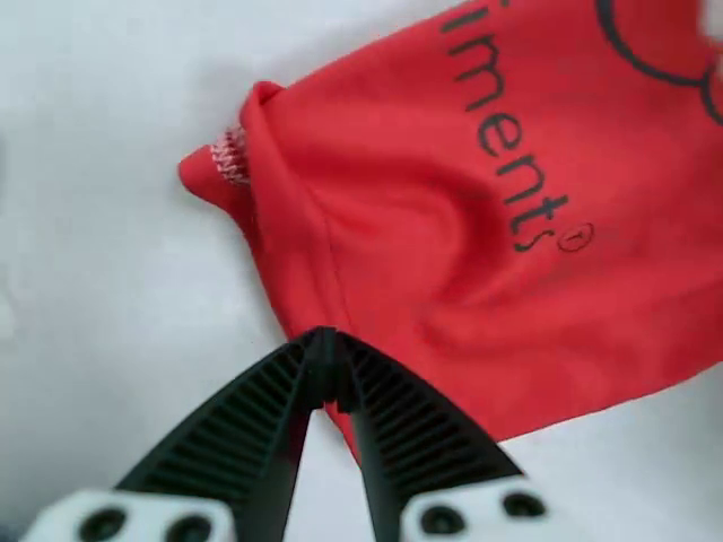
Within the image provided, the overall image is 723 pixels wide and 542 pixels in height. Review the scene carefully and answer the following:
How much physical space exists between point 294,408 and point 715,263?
0.151 meters

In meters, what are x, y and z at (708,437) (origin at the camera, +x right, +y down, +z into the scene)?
(0.142, 0.068, 0.208)

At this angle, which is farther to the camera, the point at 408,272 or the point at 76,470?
the point at 76,470

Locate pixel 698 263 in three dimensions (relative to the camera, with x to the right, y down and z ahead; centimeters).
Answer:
(11.3, -0.3, 17.1)

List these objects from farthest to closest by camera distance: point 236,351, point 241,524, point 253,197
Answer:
point 236,351
point 253,197
point 241,524

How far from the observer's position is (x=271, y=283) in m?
0.165

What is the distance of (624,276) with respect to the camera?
0.174 m

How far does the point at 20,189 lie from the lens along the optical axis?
15.6 cm

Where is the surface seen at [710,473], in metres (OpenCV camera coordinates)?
(0.149, 0.086, 0.217)

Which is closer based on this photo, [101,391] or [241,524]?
[241,524]

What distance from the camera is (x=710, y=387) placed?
0.196 m

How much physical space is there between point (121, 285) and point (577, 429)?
0.180 metres

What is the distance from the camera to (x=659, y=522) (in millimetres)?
231

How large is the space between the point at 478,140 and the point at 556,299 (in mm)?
63

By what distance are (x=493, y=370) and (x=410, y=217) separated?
70mm

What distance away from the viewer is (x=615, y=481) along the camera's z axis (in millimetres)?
219

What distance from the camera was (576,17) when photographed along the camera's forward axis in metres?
0.135

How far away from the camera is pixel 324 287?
0.165m

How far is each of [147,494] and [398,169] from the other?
10.7 centimetres

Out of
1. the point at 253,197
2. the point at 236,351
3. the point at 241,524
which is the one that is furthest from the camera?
the point at 236,351

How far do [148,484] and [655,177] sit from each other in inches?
6.18

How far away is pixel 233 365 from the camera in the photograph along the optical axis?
18.8 centimetres

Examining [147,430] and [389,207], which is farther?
[147,430]
